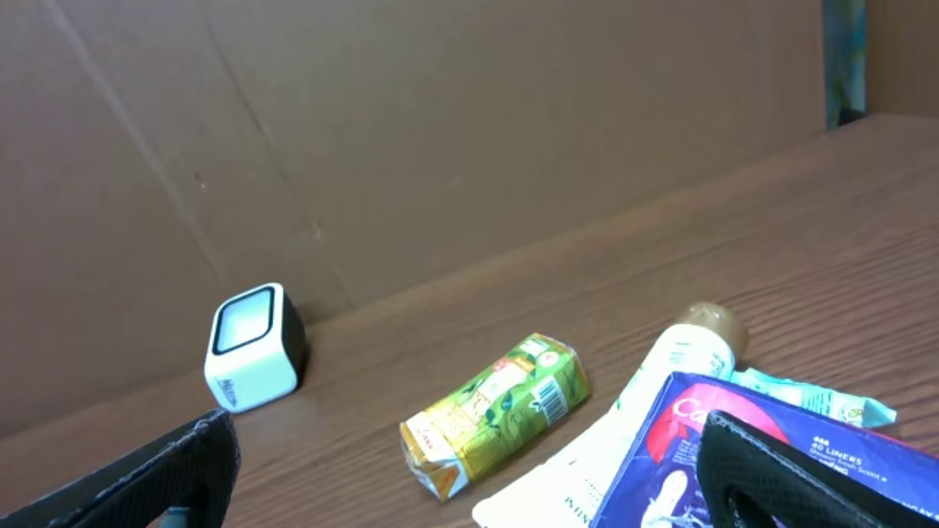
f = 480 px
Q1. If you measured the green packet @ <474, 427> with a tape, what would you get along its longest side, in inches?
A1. 5.3 inches

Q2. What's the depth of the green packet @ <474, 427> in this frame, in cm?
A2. 32.5 centimetres

